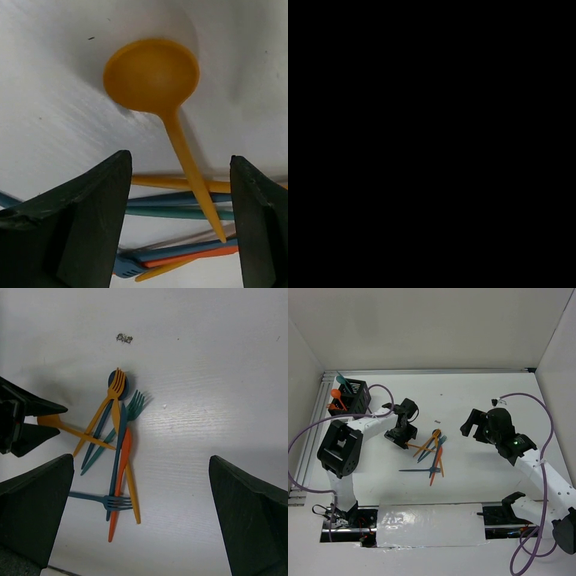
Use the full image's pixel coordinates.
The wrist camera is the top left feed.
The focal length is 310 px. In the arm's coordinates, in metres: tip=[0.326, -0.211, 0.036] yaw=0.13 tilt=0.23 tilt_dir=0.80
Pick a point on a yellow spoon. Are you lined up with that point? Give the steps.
Yellow spoon: pixel (153, 76)
Spot straight below the gripper: (173, 134)
Error right in the picture ~ -0.008 m
Error up in the picture ~ 0.037 m
Picture right, in the arm's axes = (cos(yaw), sin(yaw)) = (cos(0.13), sin(0.13)) = (0.992, 0.130)
Picture up, in the arm's axes = (-sin(yaw), cos(yaw)) = (-0.130, 0.992)
Move = error right * picture right + error up * picture up = -0.008 * (0.992, 0.130) + 0.037 * (-0.130, 0.992) = (-0.013, 0.036) m
Target = tip + move = (0.326, -0.211) + (-0.013, 0.036) = (0.313, -0.175) m
Distance to move = sqrt((-0.013)**2 + 0.036**2) = 0.038 m
Lined up (within 0.02 m)? 0.038 >= 0.02, so no
